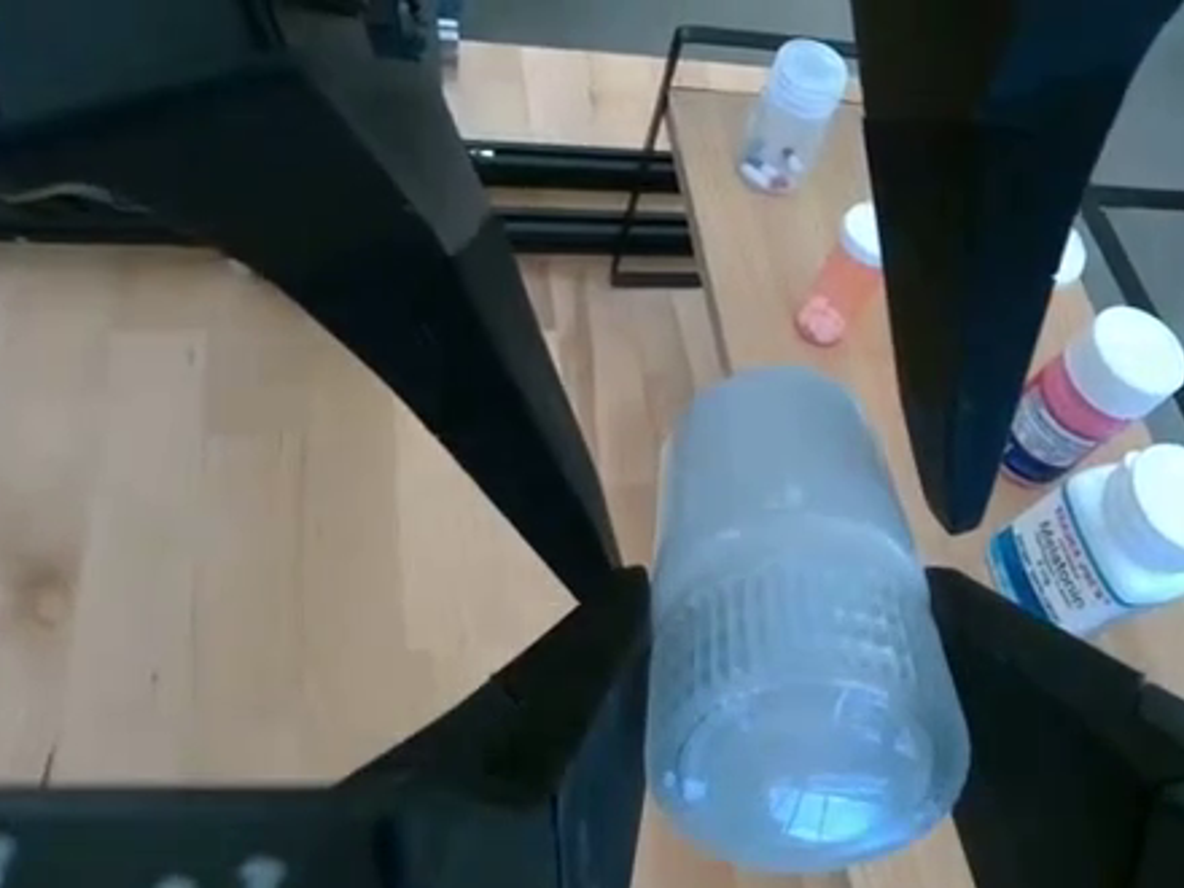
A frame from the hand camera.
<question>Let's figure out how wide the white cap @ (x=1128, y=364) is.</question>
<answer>about 3.7 centimetres</answer>
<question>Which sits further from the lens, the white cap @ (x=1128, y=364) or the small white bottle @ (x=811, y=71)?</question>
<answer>the small white bottle</answer>
